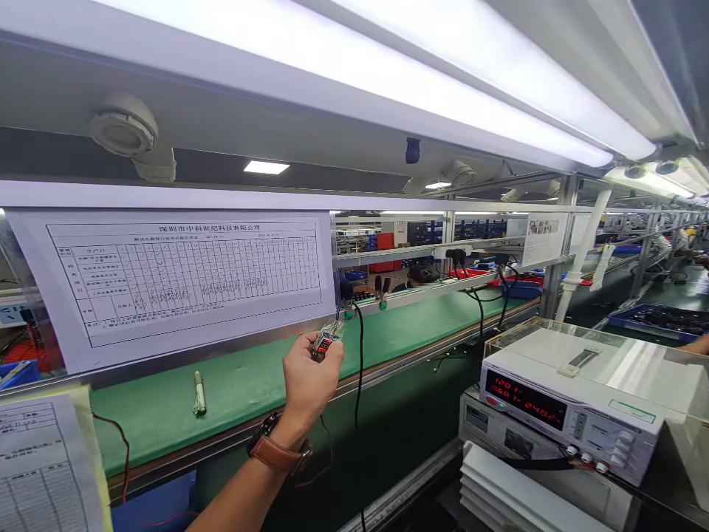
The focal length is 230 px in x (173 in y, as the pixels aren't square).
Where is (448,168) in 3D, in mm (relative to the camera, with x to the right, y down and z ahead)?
(321, -444, 841)

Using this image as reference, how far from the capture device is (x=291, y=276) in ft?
1.02

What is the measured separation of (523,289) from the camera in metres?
0.97

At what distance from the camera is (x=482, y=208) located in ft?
2.77

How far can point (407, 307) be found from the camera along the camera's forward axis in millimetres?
948

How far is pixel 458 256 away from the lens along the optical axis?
80.1 centimetres

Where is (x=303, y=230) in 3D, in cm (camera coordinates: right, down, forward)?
(-6.9, -6.3, 30.7)

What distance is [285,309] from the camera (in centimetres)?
31.1

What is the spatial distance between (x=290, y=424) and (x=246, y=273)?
22.8cm

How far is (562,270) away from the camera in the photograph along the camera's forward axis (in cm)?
103.7

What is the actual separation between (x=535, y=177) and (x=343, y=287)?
3.612 feet

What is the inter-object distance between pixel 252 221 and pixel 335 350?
0.24 metres

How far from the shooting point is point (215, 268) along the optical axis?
256 millimetres

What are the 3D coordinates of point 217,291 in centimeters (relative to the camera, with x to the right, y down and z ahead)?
(-16.5, 4.1, 26.2)

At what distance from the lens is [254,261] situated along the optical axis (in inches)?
11.01
